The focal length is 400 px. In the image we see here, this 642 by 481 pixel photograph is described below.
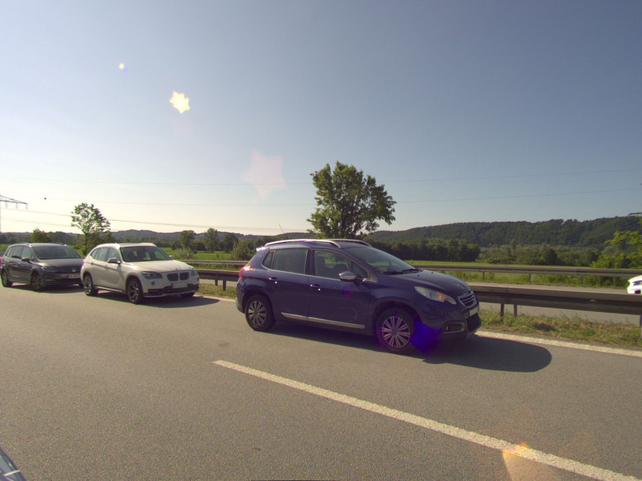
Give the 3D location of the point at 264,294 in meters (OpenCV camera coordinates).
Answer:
(-0.97, 0.90, 6.79)

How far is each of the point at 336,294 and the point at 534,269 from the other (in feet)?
52.6

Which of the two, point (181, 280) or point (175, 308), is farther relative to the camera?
point (181, 280)

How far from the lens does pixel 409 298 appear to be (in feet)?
17.4

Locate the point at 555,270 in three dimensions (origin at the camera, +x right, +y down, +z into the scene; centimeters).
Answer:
(1032, 127, 1837)

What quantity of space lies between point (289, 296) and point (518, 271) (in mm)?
16063

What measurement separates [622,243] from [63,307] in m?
24.0

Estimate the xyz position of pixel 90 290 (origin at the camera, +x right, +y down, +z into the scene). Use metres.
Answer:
(-6.94, 1.44, 11.65)

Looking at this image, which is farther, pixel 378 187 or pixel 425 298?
pixel 378 187

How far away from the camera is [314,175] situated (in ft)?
105

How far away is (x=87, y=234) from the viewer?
6153cm

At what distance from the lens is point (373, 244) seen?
707cm

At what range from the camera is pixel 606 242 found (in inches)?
815

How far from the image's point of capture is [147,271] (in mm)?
9837

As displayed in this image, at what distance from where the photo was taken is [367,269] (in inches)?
229

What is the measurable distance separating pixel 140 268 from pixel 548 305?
8915 millimetres

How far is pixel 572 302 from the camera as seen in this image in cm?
660

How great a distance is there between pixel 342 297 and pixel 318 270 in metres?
0.62

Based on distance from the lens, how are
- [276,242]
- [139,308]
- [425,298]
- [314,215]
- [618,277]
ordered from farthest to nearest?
[314,215], [618,277], [139,308], [276,242], [425,298]

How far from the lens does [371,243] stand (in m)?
7.11

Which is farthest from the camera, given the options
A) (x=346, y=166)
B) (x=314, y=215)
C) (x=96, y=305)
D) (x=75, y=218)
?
(x=75, y=218)

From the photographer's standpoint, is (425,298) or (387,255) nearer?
(425,298)

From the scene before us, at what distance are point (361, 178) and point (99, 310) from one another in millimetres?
24676
